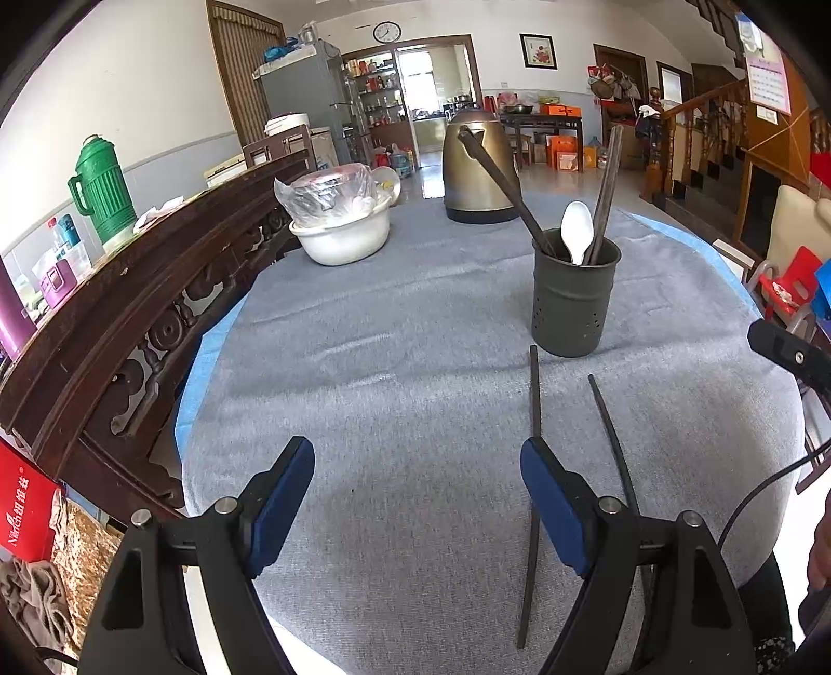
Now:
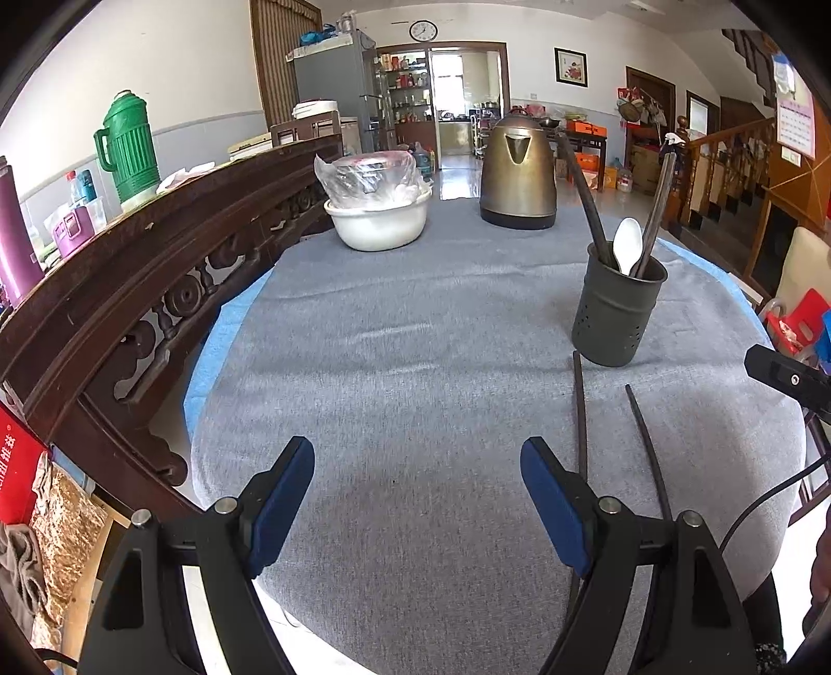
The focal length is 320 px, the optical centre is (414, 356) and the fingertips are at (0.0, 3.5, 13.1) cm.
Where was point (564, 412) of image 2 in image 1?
[521, 410]
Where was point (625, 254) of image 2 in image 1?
[574, 241]
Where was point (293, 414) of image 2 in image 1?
[266, 433]
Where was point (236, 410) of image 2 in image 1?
[217, 434]
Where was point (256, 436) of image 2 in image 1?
[235, 457]
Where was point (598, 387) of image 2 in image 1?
[558, 380]
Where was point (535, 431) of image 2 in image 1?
[489, 432]
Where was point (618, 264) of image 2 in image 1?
[568, 252]
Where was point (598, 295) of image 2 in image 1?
[548, 287]
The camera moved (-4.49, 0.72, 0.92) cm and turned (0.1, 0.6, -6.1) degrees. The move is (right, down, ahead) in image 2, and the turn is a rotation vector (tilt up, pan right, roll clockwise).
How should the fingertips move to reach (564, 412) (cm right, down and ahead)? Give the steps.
Same point in image 1: (521, 410)
Lens distortion: too large to triangulate
Depth ≈ 24.1 cm
Right of the camera ≈ 12.4 cm
Down from the camera ≈ 4.6 cm
From the fingertips = (right, down, depth) − fingertips = (12.4, 4.6, 24.1) − (0.0, 3.5, 13.1) = (12.4, 1.1, 11.0) cm
Between the fingers? no
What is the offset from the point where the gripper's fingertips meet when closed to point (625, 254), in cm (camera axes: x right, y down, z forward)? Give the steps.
Same point in image 1: (574, 241)
Lens distortion: too large to triangulate
Depth ≈ 24.3 cm
Right of the camera ≈ 19.9 cm
Down from the camera ≈ -9.7 cm
From the fingertips = (right, down, depth) − fingertips = (19.9, -9.7, 24.3) − (0.0, 3.5, 13.1) = (19.9, -13.2, 11.2) cm
Between the fingers? no
